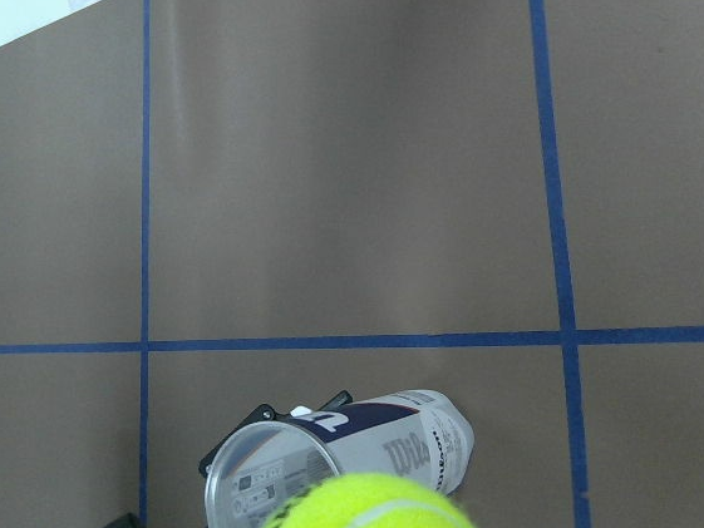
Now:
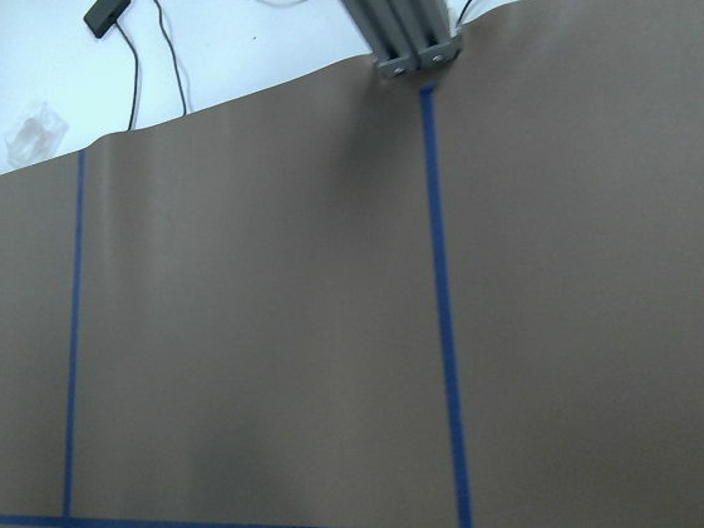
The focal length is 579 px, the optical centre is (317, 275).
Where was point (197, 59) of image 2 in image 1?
out of view
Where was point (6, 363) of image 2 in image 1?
[80, 201]
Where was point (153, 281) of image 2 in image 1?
[228, 104]
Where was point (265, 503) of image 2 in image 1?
[348, 316]
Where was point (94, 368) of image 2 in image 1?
[168, 198]
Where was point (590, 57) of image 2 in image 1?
out of view
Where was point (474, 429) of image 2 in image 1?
[583, 223]
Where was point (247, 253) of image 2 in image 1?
[329, 64]
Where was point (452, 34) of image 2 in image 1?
out of view
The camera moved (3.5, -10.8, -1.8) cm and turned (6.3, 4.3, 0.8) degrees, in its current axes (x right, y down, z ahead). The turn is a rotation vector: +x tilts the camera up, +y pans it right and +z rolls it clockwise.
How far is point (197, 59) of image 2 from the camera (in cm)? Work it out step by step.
Match in image 1: out of view, so can't triangulate
Depth by eye ≈ 73.9 cm
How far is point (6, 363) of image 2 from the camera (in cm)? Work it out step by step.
Match in image 1: (80, 201)
Lens distortion: small
Corrected for the turn = (80, 201) rotated by (-6.3, -4.3, -0.8) degrees = (29, 267)
Shift in y = 267 - 363 = -96 px
Pixels from centre = 267 - 275 = -8 px
Depth = (focal length * move down - pixels from centre * move ahead) / shift = (579 * (-10.8) - (-8) * (-1.8)) / (-96) = (-6253.2 - 14.4) / (-96) = -6267.6 / (-96) = 65.3 cm
